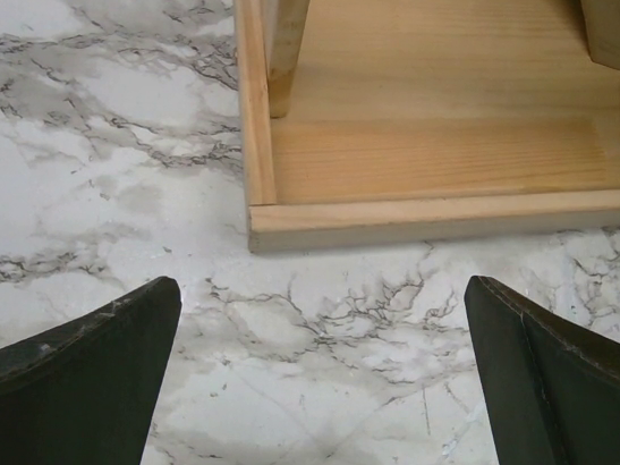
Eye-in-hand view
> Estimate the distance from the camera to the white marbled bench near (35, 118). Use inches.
13.2
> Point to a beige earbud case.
Not in the image.
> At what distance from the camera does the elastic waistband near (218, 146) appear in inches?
Not found.
